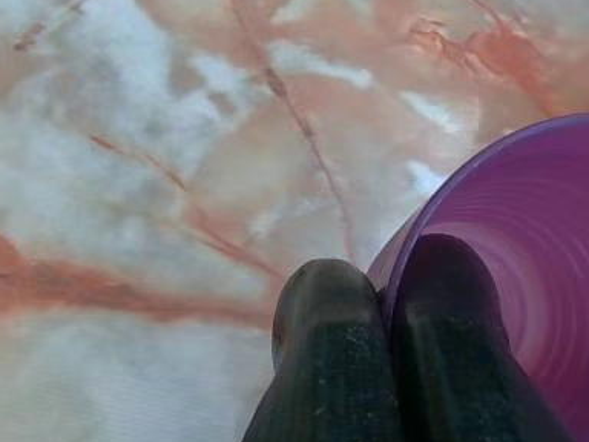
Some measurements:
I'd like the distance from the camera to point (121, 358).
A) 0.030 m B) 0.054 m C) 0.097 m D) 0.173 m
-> D) 0.173 m
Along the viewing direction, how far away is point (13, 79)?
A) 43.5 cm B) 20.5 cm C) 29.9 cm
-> B) 20.5 cm
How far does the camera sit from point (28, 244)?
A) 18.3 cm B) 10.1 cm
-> A) 18.3 cm
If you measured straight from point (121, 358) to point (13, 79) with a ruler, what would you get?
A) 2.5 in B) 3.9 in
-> B) 3.9 in
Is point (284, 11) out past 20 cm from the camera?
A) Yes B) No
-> A) Yes
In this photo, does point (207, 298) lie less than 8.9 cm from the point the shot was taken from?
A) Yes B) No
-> B) No
